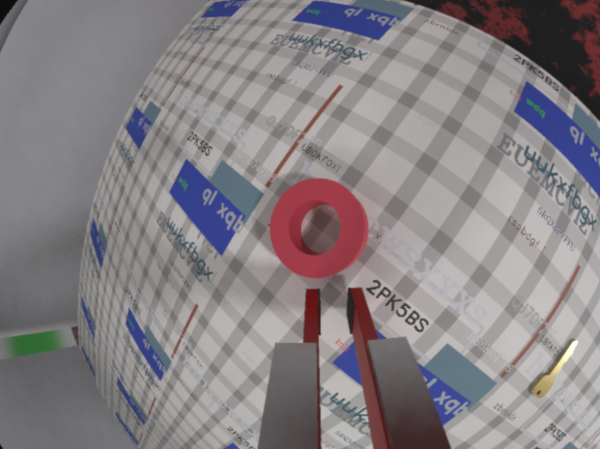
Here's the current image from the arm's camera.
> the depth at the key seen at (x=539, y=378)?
7.6 centimeters
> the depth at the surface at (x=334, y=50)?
16.0 centimeters
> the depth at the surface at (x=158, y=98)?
26.2 centimeters
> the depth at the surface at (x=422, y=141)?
13.0 centimeters
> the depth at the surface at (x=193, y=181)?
20.7 centimeters
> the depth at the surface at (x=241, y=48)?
20.4 centimeters
